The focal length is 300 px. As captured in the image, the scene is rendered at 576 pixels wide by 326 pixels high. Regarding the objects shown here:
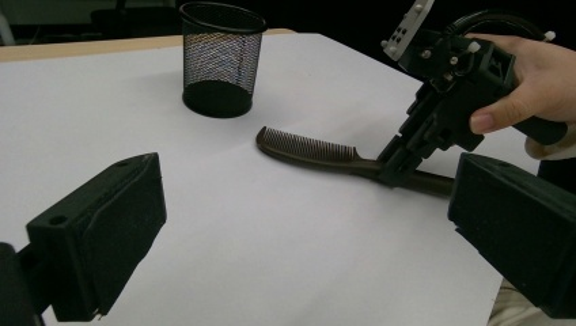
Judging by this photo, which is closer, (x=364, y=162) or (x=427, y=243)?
(x=427, y=243)

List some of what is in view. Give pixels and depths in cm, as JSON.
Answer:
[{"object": "dark comb", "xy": [309, 146], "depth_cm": 31.1}]

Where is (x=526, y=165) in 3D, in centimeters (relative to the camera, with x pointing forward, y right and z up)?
(40.2, 32.8, -0.3)

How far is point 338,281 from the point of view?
0.206 meters

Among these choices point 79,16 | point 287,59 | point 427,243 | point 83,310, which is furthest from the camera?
point 79,16

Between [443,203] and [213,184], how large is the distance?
227mm

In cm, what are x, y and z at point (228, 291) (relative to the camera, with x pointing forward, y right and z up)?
(18.5, -3.7, -8.1)

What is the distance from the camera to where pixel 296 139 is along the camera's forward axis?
31.8 cm

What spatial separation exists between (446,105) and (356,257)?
0.445 feet

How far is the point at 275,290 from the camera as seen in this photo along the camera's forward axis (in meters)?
0.192

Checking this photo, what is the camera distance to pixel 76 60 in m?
0.367

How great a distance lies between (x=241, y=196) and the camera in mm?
248

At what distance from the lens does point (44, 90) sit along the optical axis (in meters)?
0.305

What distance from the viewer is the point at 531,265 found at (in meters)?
0.067

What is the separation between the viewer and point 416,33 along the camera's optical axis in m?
0.221

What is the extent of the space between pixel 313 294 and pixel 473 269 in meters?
0.141

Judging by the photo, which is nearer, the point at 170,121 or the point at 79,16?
the point at 170,121

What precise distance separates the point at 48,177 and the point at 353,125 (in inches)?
12.56
